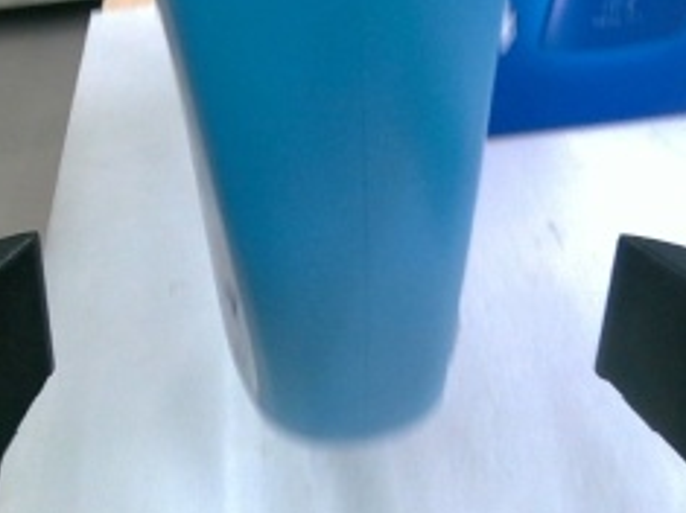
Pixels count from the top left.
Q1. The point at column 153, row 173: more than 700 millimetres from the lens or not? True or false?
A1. false

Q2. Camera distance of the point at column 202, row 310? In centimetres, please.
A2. 24.8 centimetres

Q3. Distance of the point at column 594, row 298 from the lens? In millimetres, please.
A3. 252 millimetres

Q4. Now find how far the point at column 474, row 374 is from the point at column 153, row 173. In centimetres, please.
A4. 17.9 centimetres

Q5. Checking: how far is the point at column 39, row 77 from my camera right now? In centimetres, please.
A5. 163.5 centimetres

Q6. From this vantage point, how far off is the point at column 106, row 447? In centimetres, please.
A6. 20.8 centimetres

